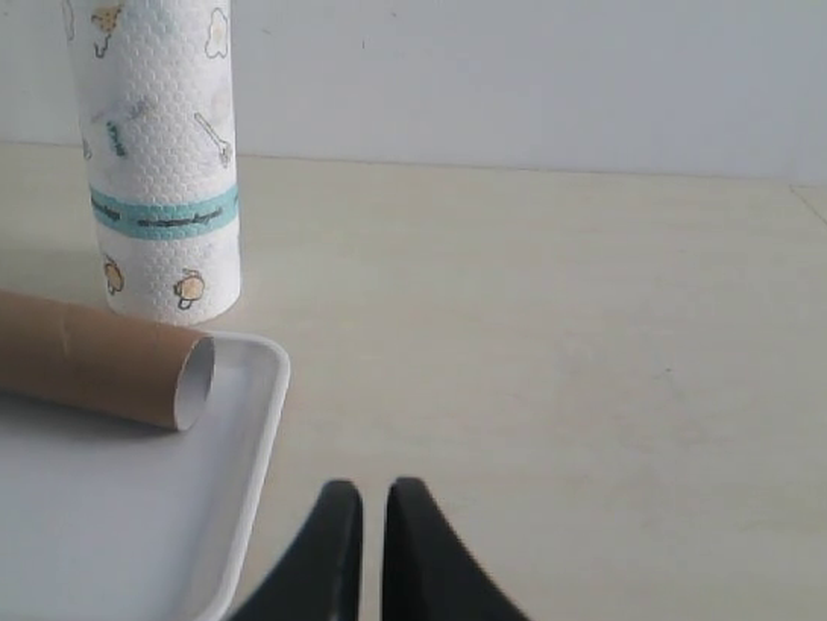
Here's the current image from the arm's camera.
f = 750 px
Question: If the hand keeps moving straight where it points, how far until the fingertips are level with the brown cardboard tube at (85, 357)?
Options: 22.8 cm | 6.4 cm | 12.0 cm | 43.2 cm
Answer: 22.8 cm

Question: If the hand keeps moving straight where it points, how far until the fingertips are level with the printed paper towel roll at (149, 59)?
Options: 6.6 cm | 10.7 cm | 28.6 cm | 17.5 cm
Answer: 28.6 cm

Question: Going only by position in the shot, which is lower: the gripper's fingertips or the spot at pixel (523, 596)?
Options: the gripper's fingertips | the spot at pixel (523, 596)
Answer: the spot at pixel (523, 596)

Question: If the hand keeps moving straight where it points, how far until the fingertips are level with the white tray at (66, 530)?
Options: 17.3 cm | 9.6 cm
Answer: 17.3 cm

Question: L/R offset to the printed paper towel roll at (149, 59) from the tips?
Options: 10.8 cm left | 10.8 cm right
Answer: 10.8 cm left

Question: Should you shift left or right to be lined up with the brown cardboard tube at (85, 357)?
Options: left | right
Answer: left

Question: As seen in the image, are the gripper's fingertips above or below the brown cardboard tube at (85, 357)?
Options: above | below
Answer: below

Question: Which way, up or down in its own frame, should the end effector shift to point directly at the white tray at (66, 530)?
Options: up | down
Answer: down

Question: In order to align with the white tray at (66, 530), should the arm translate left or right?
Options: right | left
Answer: left

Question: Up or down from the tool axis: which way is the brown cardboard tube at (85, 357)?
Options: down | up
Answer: down

